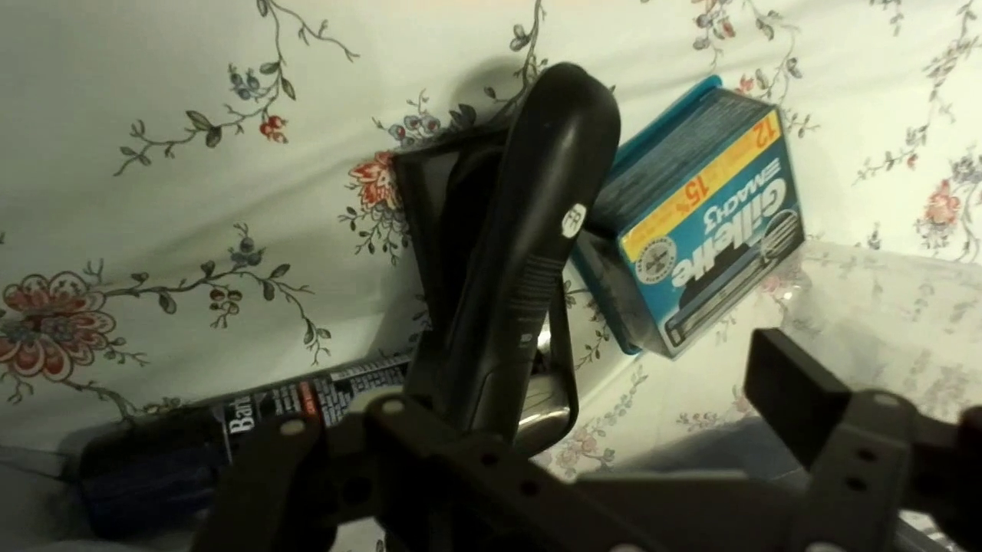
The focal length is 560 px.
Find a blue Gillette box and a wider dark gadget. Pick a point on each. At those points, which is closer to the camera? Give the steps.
Blue Gillette box: pixel (714, 223), depth ≈ 23.5 cm
Wider dark gadget: pixel (547, 410), depth ≈ 26.2 cm
Depths: 23.5 < 26.2
Closer: blue Gillette box
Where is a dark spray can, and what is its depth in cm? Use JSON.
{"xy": [160, 453], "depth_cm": 19.4}
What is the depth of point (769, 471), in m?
0.324
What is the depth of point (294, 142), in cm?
19.1
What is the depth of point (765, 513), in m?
0.088
